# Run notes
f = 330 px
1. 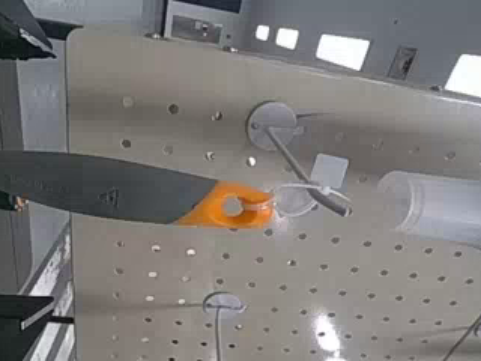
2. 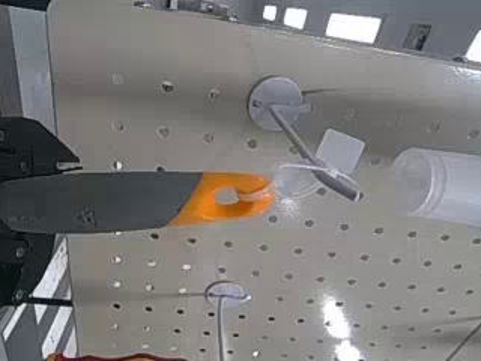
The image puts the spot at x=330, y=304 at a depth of 308 mm.
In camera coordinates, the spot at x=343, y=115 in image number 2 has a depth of 214 mm.
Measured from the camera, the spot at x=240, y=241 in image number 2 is 258 mm away.
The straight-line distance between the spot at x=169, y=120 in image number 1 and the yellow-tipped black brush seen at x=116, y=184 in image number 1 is 109 mm.
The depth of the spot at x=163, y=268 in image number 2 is 266 mm.
